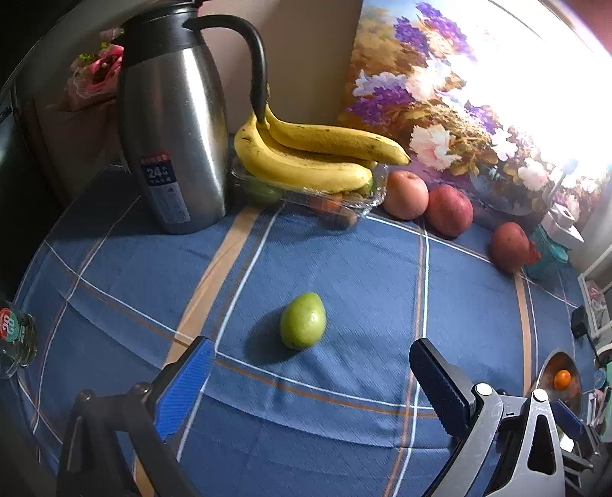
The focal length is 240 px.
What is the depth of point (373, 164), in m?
0.285
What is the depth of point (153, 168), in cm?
18.0
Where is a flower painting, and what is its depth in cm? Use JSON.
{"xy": [440, 96], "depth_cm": 22.5}
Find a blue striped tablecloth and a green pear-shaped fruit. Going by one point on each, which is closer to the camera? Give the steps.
Blue striped tablecloth: pixel (344, 268), depth ≈ 26.1 cm
Green pear-shaped fruit: pixel (303, 321), depth ≈ 19.0 cm
Comparison: 19.0 < 26.1
Closer to the camera: green pear-shaped fruit
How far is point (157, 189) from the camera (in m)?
0.201
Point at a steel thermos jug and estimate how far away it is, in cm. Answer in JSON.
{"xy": [172, 126], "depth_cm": 15.7}
